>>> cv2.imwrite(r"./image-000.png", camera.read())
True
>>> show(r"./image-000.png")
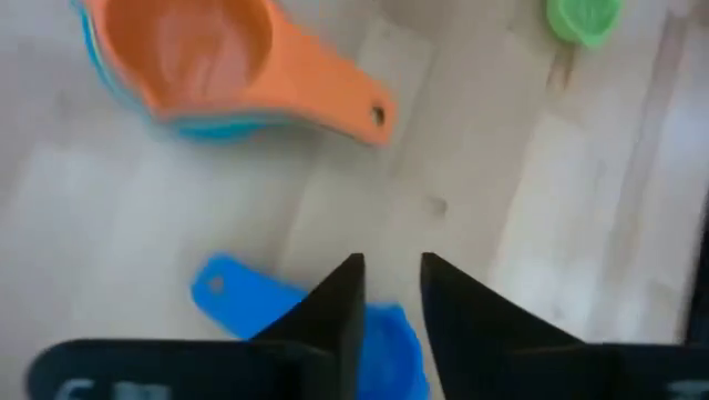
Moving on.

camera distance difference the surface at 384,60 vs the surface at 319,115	59 millimetres
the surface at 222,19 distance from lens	168 millimetres
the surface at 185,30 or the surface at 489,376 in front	the surface at 489,376
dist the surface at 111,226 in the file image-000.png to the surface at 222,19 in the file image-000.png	124 millimetres
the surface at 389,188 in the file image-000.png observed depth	236 millimetres
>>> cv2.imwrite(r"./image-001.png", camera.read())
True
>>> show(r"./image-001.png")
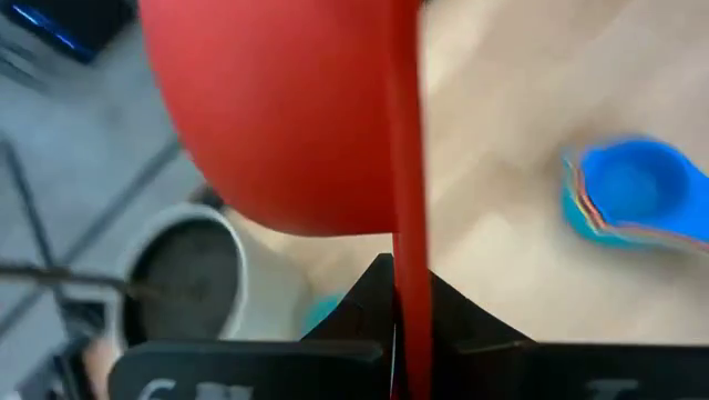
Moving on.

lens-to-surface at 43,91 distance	2402 millimetres
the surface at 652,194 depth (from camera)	265 millimetres
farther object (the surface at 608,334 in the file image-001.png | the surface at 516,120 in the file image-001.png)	the surface at 516,120 in the file image-001.png
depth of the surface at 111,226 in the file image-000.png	194 millimetres
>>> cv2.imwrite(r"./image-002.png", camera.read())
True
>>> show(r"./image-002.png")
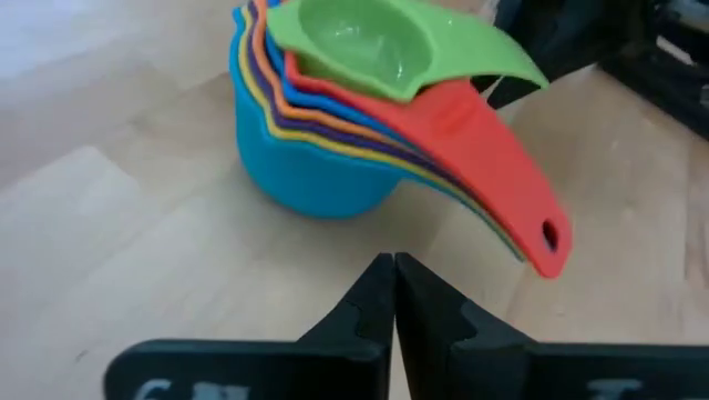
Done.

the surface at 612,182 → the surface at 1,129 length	339 millimetres
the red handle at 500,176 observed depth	120 millimetres
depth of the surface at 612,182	249 millimetres
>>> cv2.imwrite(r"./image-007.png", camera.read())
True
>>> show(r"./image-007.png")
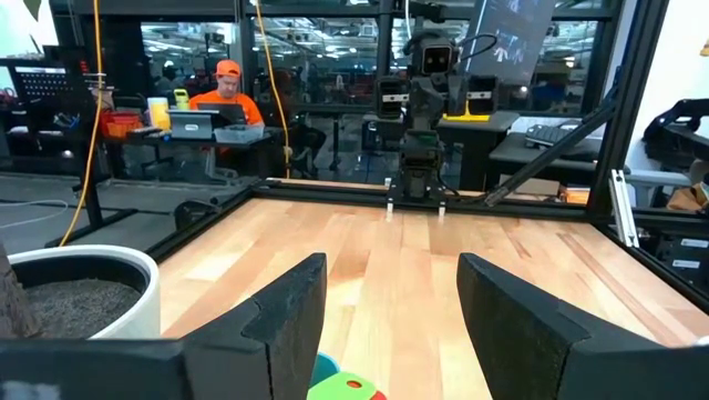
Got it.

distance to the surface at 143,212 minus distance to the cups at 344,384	2725 millimetres
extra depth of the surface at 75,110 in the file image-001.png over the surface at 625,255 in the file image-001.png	1904 millimetres
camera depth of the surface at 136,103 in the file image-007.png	2418 millimetres
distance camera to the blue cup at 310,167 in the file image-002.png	131 millimetres
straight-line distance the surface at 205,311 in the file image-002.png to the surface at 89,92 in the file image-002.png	116 millimetres
